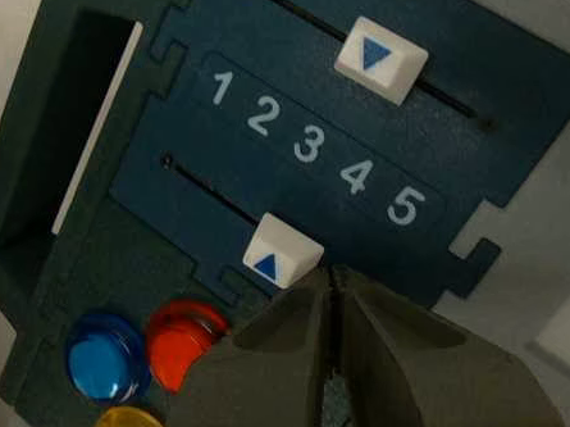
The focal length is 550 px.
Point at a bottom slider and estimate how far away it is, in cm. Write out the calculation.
Position in the image: (282, 253)
Opposite edges: (265, 278), (296, 230)
Size in pixels = √((296 - 265)² + (278 - 230)²) = 57 px
Actual size ≈ 1.5 cm
Depth = focal length · actual size / size in pixels = 550 · 1.5 / 57 = 14.5 cm
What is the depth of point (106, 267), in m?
0.174
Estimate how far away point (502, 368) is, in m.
0.077
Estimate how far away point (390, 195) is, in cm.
13.8
